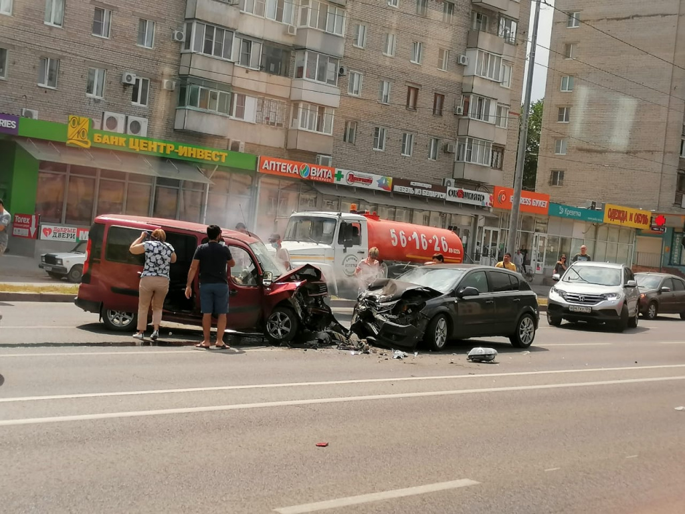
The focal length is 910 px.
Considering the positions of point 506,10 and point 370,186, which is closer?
point 370,186

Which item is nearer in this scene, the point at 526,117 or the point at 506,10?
the point at 526,117

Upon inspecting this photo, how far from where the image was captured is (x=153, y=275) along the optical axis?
1306 centimetres

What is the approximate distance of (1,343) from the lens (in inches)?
463

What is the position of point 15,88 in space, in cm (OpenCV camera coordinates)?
(-1208, -624, 3353)

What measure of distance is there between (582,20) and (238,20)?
127ft

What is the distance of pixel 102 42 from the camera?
35.9 m

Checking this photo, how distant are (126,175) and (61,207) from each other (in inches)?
117

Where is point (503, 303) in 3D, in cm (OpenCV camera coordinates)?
(289, 84, 1630)

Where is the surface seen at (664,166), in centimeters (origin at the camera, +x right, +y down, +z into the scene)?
(2344, -660, 6600)

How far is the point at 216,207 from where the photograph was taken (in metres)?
38.8

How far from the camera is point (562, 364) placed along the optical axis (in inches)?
574

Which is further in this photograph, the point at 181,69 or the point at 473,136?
the point at 473,136

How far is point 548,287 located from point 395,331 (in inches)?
1436

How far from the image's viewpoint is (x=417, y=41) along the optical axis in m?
49.5

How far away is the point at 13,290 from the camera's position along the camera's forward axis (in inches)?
751

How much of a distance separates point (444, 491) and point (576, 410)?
168 inches

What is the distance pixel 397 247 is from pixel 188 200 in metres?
14.7

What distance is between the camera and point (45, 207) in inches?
1321

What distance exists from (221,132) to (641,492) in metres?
34.4

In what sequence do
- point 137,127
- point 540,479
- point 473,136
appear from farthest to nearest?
point 473,136 > point 137,127 > point 540,479

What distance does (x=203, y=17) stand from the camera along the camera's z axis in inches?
1510

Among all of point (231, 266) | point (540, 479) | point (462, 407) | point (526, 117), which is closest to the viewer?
point (540, 479)
